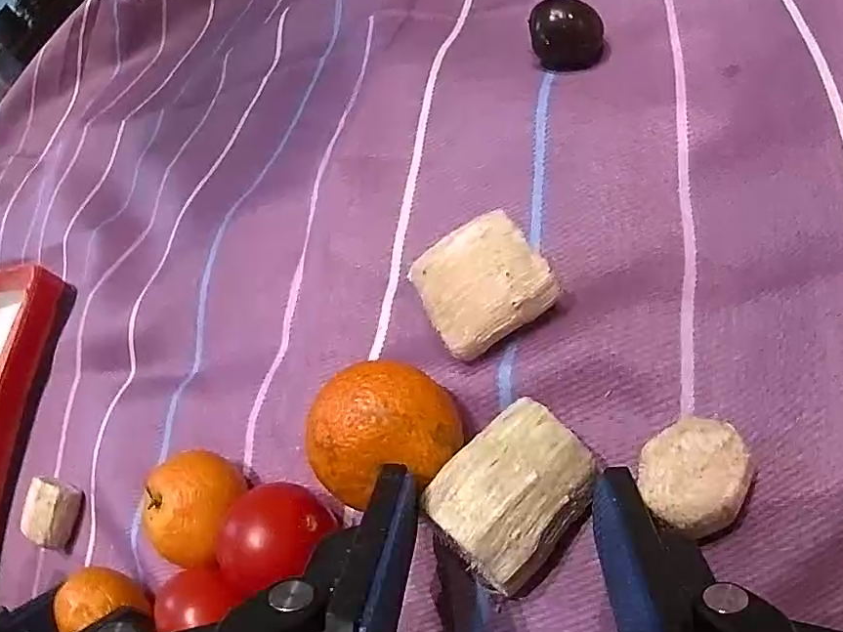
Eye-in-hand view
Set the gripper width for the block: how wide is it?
The breadth of the block is about 3.0 cm.
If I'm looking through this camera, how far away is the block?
Looking through the camera, the block is about 14.0 cm away.
